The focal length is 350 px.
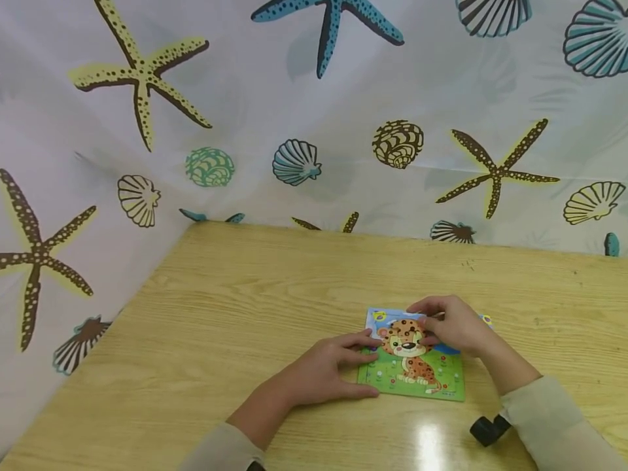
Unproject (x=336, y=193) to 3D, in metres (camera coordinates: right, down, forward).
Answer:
(0.044, -0.088, 0.657)

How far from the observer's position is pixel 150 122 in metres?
0.571

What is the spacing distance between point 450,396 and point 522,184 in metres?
0.391

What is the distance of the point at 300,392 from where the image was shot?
0.434 meters

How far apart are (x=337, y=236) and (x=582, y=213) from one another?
1.544 ft

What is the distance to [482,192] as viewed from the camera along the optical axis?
22.61 inches

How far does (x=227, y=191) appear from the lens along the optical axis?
71.4 cm

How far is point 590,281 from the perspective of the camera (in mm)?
573

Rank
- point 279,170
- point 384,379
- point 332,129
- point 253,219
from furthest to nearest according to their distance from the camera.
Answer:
point 253,219 > point 279,170 > point 332,129 > point 384,379

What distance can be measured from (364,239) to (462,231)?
20.0cm

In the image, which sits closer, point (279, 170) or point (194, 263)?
point (279, 170)

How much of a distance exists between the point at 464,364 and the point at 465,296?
13.9 cm

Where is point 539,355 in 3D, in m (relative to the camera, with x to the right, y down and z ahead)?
(0.345, 0.206, 0.486)

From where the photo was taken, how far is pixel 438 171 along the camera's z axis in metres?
0.571

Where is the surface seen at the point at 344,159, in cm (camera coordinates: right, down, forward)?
(5.3, -14.4, 59.2)

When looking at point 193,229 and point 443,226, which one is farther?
point 193,229

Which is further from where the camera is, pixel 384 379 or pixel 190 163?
pixel 190 163

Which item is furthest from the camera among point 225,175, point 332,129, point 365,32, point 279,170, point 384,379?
point 225,175

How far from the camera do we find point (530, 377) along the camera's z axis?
0.369m

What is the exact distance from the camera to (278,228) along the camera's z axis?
75.5 cm

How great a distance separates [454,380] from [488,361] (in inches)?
3.30

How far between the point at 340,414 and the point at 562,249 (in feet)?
1.792

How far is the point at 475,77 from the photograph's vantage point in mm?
447
